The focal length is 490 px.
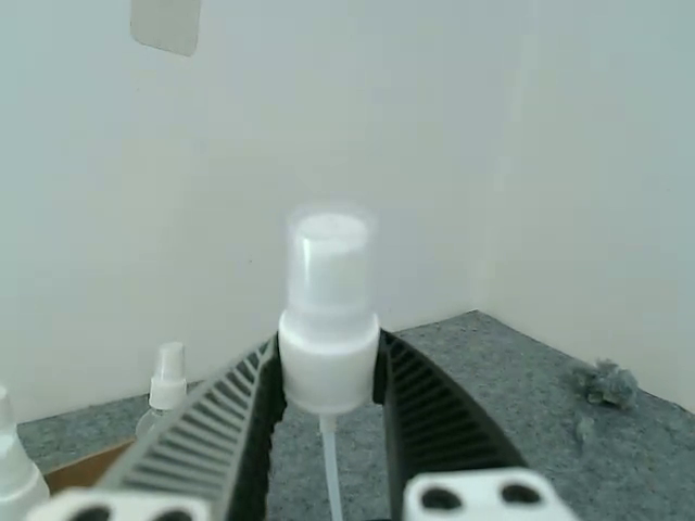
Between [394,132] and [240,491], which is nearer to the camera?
[240,491]

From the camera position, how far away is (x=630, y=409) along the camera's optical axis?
68.2 centimetres

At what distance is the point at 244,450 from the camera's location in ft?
0.285

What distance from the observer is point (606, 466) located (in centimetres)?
57.0

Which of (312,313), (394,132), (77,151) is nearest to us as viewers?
(312,313)

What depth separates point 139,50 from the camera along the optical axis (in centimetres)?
48.0

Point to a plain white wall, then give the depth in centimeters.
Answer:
(490, 130), 83.0 centimeters

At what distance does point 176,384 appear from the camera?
1.250 feet

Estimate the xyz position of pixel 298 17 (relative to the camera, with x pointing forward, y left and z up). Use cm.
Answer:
(56.5, 5.7, 28.3)

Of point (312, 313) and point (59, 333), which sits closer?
point (312, 313)

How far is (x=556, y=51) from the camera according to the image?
0.766 metres

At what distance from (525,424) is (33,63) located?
66.3 cm

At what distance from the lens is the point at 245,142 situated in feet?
1.897

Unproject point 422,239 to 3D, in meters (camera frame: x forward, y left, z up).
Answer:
(0.822, -0.127, 0.043)

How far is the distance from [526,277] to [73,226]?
0.712m

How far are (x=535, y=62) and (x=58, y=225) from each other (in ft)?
2.381

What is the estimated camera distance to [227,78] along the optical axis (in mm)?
540

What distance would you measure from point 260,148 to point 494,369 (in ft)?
1.548
